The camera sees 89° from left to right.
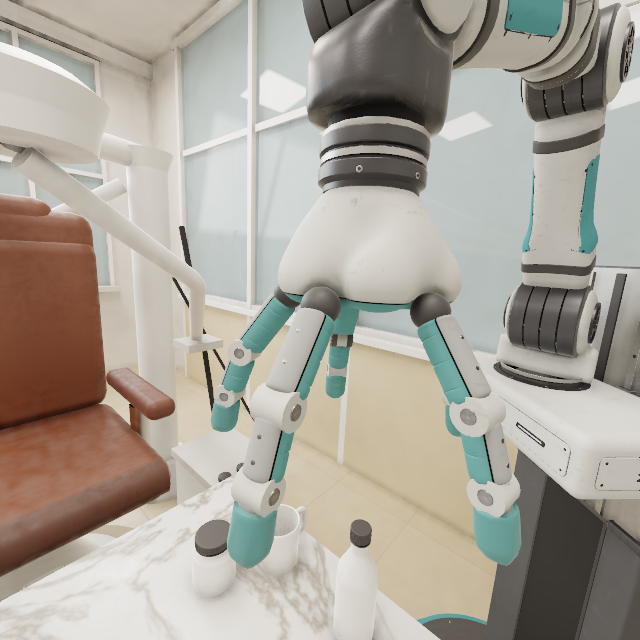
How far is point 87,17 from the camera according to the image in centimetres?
270.6

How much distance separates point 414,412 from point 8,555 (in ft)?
5.173

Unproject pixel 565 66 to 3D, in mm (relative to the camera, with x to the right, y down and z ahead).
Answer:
(251, -259, 331)

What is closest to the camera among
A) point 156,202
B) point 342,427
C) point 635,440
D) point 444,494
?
point 635,440

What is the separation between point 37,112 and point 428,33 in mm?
718

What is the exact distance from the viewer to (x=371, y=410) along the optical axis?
6.291ft

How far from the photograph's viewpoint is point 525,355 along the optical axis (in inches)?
23.05

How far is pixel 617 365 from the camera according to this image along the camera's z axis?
1.792 ft

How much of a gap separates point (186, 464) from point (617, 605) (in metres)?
1.448

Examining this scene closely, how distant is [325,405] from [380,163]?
83.09 inches

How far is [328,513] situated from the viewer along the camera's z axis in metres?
1.715

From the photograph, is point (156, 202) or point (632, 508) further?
point (156, 202)

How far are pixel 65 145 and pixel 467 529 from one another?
209.5cm

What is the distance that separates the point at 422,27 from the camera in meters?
0.143

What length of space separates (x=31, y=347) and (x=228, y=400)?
4.707ft

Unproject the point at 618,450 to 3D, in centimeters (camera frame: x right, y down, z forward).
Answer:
(33.9, 14.8, 36.8)

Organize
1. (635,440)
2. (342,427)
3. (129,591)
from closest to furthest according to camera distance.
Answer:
(635,440), (129,591), (342,427)

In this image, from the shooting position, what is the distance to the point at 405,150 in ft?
0.506

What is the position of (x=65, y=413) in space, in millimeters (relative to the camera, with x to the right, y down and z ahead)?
(-1061, 390, 1351)

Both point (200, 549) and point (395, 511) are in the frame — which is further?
point (395, 511)

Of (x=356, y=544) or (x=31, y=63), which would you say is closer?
(x=356, y=544)

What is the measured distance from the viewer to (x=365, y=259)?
0.466ft

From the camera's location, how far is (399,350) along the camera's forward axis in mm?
1705
